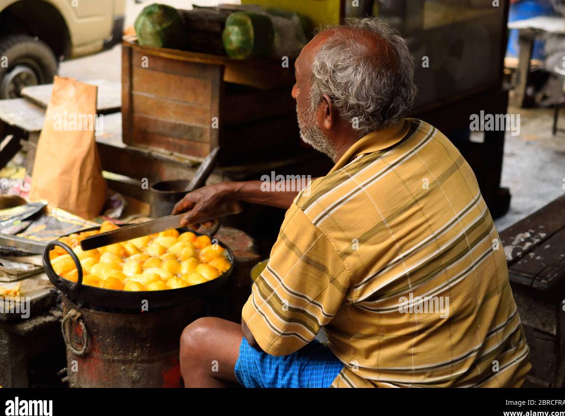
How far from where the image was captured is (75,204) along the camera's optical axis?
4405 millimetres

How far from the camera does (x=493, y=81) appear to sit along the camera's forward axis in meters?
6.36

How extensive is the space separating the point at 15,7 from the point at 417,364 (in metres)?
6.19

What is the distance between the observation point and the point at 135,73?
4.60 m

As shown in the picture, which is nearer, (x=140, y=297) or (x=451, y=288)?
(x=451, y=288)

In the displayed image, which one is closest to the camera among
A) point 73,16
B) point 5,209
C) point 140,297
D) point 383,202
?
point 383,202

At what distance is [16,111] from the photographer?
523 centimetres

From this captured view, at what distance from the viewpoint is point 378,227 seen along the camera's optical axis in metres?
2.00

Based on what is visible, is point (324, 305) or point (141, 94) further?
point (141, 94)

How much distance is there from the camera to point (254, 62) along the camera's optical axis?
4.25 m

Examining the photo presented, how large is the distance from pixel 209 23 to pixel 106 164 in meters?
1.28

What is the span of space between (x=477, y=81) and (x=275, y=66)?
8.63 feet

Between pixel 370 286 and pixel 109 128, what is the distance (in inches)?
144

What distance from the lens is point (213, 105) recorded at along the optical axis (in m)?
4.20

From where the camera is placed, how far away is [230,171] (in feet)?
13.9

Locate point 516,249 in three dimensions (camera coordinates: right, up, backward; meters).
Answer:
(1.22, -0.22, -3.51)

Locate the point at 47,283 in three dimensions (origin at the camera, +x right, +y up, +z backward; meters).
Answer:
(-1.22, -0.39, -3.52)

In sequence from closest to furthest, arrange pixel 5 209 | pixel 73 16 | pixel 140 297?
1. pixel 140 297
2. pixel 5 209
3. pixel 73 16

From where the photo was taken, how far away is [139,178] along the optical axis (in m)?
4.73

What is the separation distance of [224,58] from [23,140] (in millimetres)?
2040

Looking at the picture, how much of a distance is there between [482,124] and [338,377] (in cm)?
464

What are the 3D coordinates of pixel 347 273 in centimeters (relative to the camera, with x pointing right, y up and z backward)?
(19, -20, -201)

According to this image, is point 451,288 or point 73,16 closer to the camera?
point 451,288
